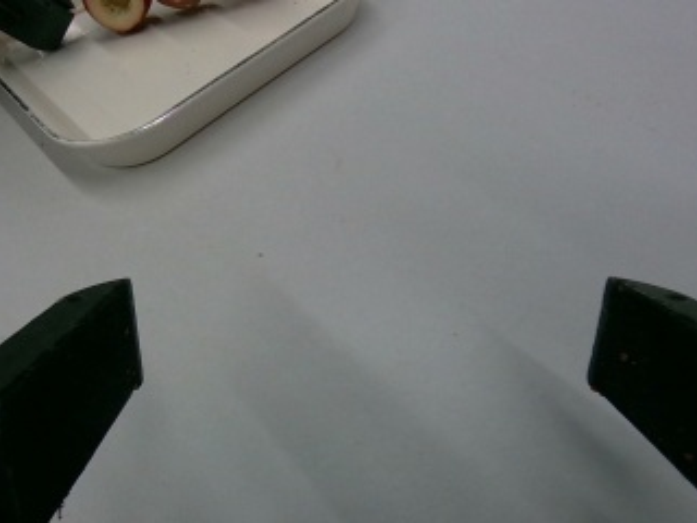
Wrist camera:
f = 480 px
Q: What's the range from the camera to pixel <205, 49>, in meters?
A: 0.204 meters
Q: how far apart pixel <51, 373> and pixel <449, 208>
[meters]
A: 0.115 meters
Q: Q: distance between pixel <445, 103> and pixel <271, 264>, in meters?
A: 0.088 meters
